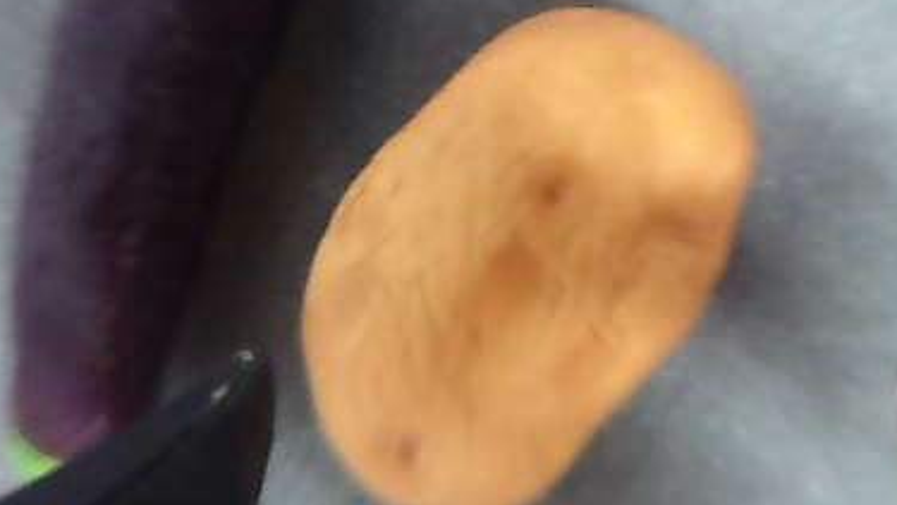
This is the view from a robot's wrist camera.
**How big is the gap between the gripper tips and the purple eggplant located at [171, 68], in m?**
My estimate: 0.120 m.

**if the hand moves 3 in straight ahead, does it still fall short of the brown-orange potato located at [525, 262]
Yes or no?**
No.

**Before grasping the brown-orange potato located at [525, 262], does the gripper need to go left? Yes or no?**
Yes.

